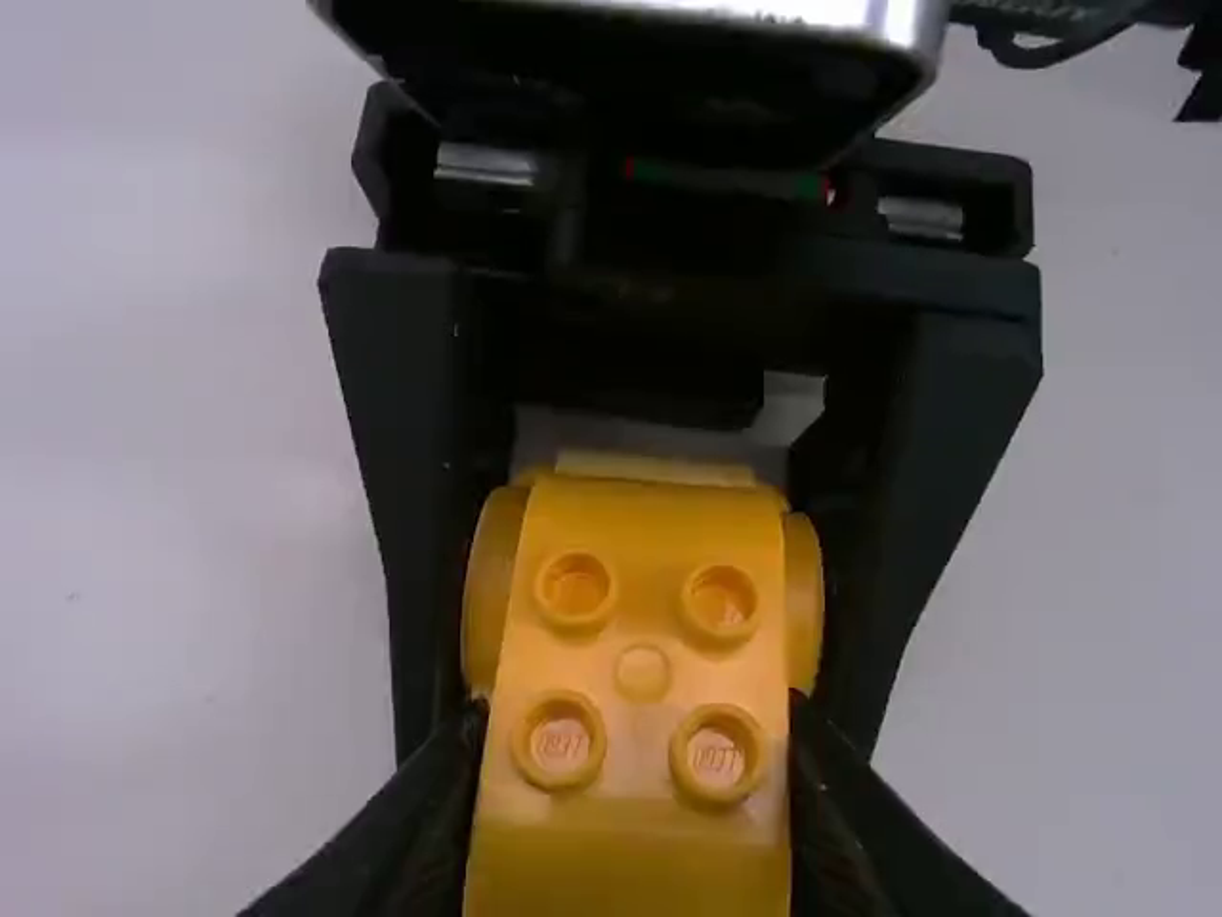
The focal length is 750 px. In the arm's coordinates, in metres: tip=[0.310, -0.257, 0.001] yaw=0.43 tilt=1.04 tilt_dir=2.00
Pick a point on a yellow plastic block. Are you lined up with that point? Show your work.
Yellow plastic block: at (642, 616)
Going straight down, the gripper lands at: (631, 736)
Error right in the picture ≈ 0.001 m
Error up in the picture ≈ 0.010 m
Picture right, in the arm's axes = (cos(yaw), sin(yaw)) = (cos(0.43), sin(0.43)) = (0.909, 0.417)
Picture up, in the arm's axes = (-sin(yaw), cos(yaw)) = (-0.417, 0.909)
Move = error right * picture right + error up * picture up = 0.001 * (0.909, 0.417) + 0.010 * (-0.417, 0.909) = (-0.003, 0.010) m
Target = tip + move = (0.310, -0.257) + (-0.003, 0.010) = (0.307, -0.247) m
Length of the move = sqrt((-0.003)^2 + 0.010^2) = 0.010 m
Lined up (within 0.02 m)? 0.010 < 0.02, so yes
